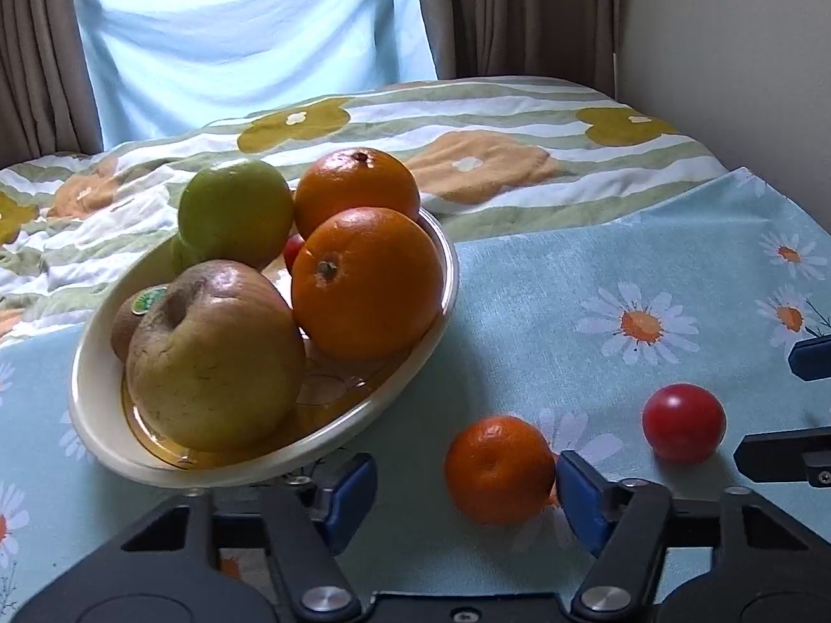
the orange at pixel column 365, row 278 width estimate ... 5.5 cm
the daisy cloth at pixel column 704, row 286/the orange at pixel column 365, row 278 farther from lens ... The daisy cloth
